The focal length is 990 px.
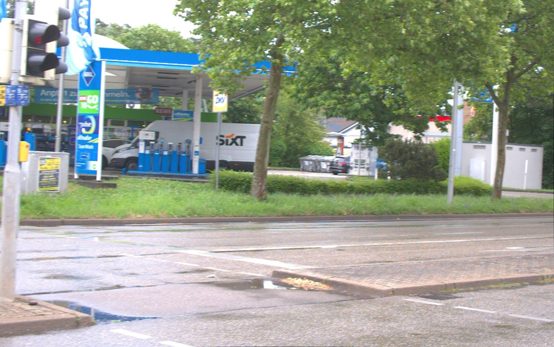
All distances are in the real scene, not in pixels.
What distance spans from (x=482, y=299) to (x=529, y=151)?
48.2 m

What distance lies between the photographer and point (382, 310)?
1038cm

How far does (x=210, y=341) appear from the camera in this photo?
839 centimetres

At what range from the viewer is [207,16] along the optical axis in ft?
97.6

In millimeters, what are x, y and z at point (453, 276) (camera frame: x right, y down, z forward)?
(2359, 1399, 13103)

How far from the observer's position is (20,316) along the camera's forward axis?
8.69m

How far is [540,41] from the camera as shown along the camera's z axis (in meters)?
32.8

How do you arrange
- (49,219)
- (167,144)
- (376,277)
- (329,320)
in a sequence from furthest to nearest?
(167,144) → (49,219) → (376,277) → (329,320)

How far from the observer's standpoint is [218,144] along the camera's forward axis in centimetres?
4600

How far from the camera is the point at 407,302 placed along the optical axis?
1136 centimetres

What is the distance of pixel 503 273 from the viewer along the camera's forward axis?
13.9 m

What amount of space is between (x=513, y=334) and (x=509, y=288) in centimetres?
392

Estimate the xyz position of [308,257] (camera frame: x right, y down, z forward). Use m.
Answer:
(0.54, 1.41, 16.13)

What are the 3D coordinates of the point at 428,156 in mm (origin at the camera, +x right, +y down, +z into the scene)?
(6184, -530, 39871)

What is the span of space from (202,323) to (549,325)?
352 cm

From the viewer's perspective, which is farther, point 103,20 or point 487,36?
point 103,20

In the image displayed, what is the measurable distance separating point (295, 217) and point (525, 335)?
18.0m

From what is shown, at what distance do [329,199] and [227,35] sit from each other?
5.78m

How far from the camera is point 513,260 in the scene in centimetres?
1567

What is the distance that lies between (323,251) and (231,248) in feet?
5.24

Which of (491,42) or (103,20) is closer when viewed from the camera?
(491,42)

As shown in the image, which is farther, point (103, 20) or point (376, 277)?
point (103, 20)

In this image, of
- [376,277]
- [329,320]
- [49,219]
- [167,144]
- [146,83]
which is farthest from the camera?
[146,83]
